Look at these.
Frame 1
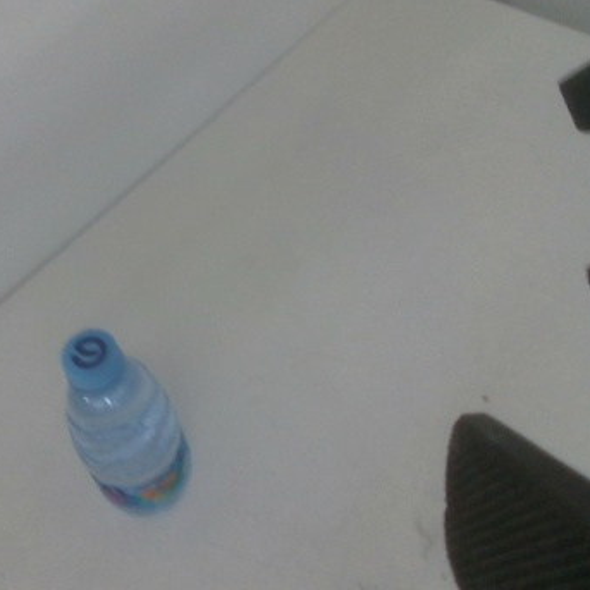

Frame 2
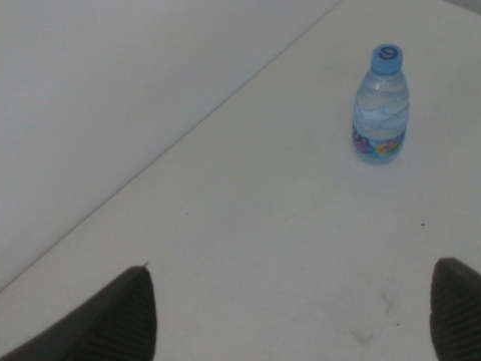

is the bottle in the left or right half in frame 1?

left

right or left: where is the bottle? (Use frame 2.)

right

